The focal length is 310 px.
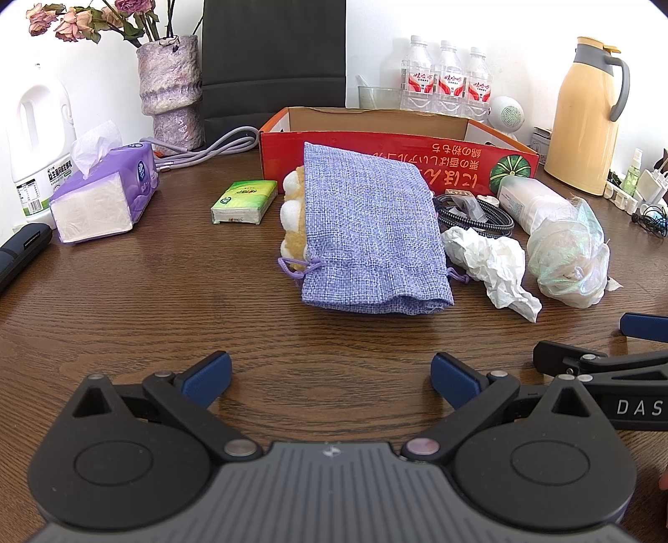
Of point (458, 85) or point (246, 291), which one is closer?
point (246, 291)

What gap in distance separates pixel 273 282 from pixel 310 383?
0.085 metres

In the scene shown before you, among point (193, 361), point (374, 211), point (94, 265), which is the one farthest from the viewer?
point (94, 265)

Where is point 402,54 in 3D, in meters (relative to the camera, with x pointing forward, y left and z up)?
(0.491, -0.138, 0.449)

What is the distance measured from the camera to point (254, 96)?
0.454 meters

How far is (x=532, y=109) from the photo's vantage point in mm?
533

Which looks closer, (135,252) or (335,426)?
(335,426)

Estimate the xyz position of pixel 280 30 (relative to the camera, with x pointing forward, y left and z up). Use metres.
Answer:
(0.385, 0.085, 0.408)

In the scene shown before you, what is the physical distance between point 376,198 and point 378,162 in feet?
0.147

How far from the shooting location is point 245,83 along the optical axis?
439 mm

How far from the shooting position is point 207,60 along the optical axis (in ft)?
1.335

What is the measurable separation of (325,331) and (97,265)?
220 millimetres

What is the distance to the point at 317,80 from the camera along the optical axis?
0.440 metres

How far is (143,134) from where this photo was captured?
560 millimetres

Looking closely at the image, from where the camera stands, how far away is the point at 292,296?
0.199 meters

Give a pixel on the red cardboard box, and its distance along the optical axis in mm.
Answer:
(397, 148), 296 mm

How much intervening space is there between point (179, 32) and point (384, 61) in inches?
16.87

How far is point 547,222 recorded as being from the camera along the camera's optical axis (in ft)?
0.600
